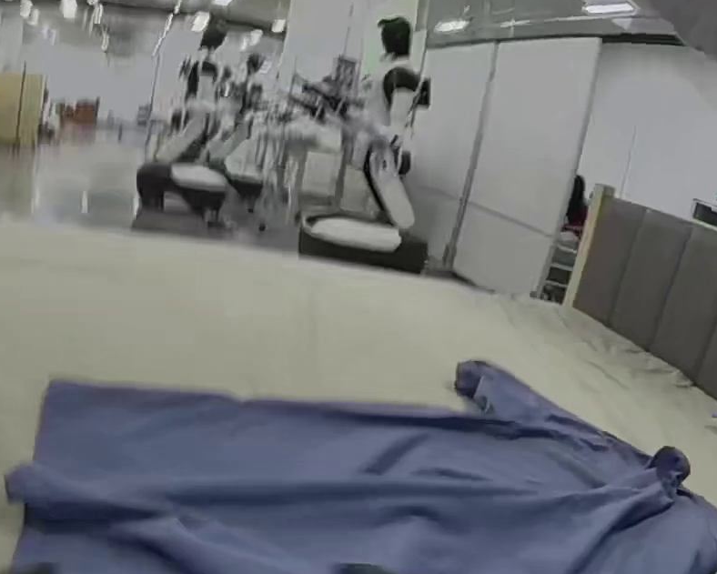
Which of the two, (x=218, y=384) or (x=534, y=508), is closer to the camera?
(x=534, y=508)

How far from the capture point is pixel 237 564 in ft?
0.829

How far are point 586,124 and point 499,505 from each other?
3019 millimetres

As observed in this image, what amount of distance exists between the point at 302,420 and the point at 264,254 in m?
0.695

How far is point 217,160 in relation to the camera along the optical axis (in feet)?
16.787

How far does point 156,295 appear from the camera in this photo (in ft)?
2.228

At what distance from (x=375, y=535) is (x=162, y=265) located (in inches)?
25.48

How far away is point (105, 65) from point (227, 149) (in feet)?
11.314

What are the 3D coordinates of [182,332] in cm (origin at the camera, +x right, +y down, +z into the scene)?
(-20.5, 5.2, 57.9)

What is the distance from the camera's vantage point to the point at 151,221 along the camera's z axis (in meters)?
3.532

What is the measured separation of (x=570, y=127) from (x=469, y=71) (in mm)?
1272

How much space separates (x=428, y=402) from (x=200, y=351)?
0.262 m

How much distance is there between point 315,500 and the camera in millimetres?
328

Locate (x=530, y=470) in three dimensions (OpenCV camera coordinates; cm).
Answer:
(17.9, 17.3, 48.6)

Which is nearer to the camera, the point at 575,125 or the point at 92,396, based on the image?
the point at 92,396

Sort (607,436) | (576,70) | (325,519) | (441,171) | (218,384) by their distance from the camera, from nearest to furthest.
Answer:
(325,519), (218,384), (607,436), (576,70), (441,171)

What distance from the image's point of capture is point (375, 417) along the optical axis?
1.601ft

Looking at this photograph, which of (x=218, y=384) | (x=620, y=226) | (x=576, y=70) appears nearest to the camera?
(x=218, y=384)

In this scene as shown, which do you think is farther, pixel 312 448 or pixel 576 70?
pixel 576 70

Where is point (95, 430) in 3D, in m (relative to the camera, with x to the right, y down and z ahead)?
(-0.192, 0.107, 0.339)

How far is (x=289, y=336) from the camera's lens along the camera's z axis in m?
0.659

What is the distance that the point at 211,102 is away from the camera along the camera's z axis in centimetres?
372.0

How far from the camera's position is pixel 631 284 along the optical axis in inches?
52.64
